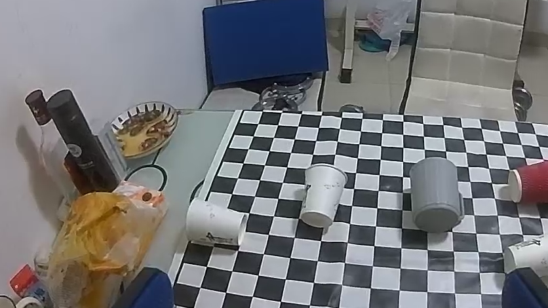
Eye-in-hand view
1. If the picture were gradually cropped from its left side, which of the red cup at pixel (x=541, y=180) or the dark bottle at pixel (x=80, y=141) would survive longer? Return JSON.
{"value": "the red cup"}
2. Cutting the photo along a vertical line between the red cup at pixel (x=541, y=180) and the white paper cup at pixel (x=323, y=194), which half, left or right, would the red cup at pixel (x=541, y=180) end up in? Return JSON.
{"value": "right"}
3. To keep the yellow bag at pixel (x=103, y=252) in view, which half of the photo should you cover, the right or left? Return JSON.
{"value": "right"}
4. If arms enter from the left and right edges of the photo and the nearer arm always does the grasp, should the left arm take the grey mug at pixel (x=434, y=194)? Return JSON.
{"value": "no"}
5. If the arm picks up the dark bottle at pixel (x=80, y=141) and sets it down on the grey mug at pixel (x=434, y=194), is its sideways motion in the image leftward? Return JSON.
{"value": "no"}
